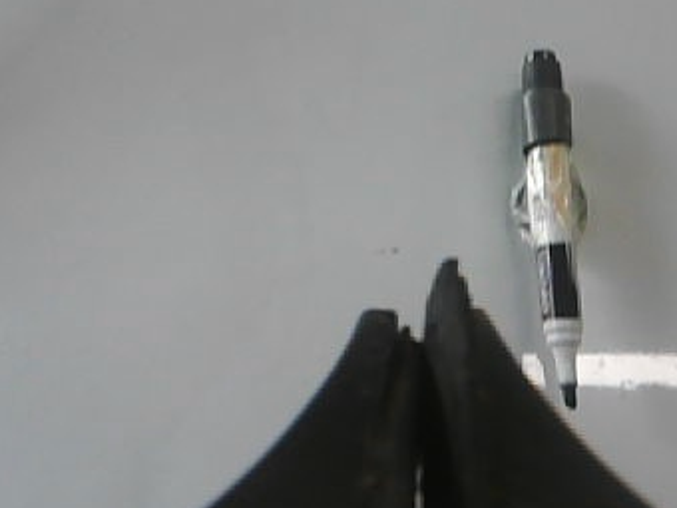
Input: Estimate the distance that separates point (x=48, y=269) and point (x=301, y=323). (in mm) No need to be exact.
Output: 105 millimeters
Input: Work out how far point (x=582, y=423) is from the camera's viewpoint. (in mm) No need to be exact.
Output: 373 millimeters
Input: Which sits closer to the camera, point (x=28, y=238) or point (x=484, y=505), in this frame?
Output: Point (x=484, y=505)
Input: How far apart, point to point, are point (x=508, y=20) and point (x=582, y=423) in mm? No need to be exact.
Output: 168 millimeters
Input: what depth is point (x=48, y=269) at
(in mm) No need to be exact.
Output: 408 millimeters
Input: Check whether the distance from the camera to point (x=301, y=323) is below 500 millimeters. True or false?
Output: True
